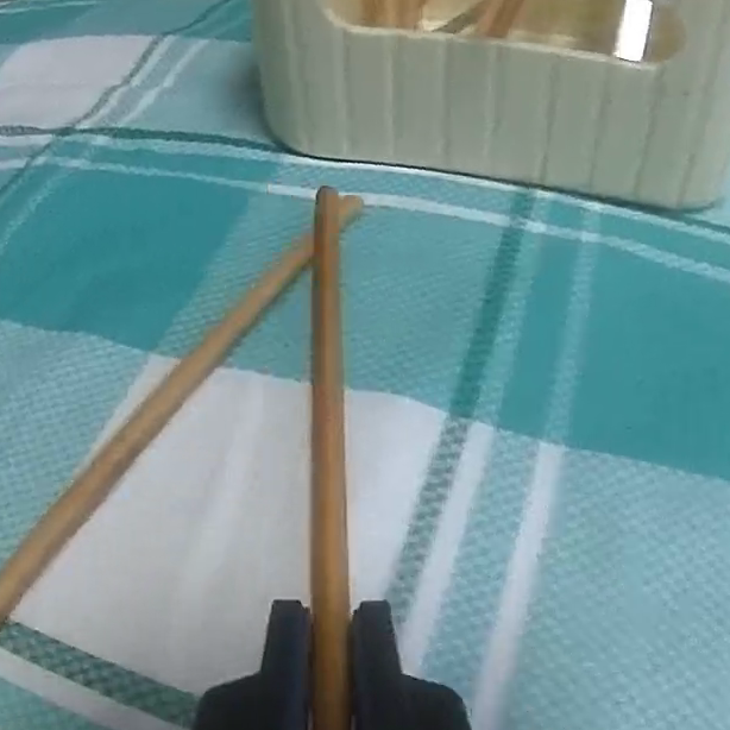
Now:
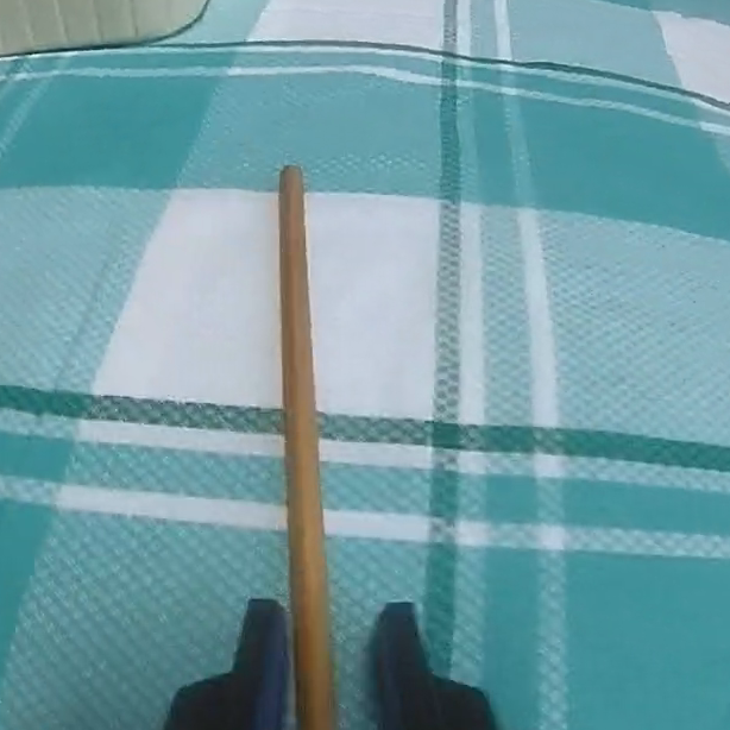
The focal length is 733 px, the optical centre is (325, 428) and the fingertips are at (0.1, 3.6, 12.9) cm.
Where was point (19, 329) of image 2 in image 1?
out of view
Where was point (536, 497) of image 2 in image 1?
out of view
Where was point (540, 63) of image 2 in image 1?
out of view
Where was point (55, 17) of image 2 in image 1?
[582, 150]
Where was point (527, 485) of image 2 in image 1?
out of view
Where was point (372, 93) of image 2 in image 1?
out of view
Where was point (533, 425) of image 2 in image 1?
out of view
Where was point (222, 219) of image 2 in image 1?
out of view
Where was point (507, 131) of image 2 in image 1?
out of view
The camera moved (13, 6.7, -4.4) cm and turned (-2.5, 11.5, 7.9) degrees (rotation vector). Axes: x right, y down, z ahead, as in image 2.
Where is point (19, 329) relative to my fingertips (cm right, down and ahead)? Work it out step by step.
In image 1: out of view, so can't triangulate
Depth by eye ≈ 17.0 cm
Right of the camera ≈ -7.6 cm
Down from the camera ≈ -2.4 cm
From the fingertips = (right, down, depth) − fingertips = (-7.6, -2.4, 17.0) − (0.1, 3.6, 12.9) = (-7.7, -6.0, 4.1) cm
Between the fingers? no
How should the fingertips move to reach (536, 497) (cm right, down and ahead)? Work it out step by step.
In image 1: out of view, so can't triangulate
Depth by eye ≈ 14.5 cm
Right of the camera = (x − centre x) × depth / focal length = (536 − 325) × 14.5 / 733 = 4.2 cm
Down from the camera = (y − centre y) × depth / focal length = (497 − 428) × 14.5 / 733 = 1.4 cm
From the fingertips = (right, down, depth) − fingertips = (4.2, 1.4, 14.5) − (0.1, 3.6, 12.9) = (4.1, -2.2, 1.6) cm
Between the fingers? no
